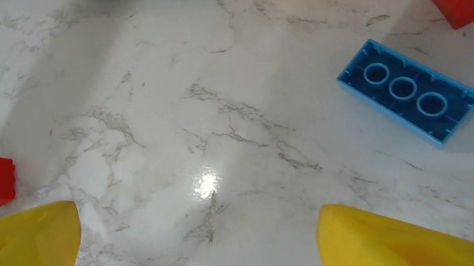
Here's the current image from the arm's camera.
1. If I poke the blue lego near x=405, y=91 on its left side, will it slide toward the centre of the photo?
no
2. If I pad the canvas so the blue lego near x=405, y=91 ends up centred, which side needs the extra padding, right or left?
right
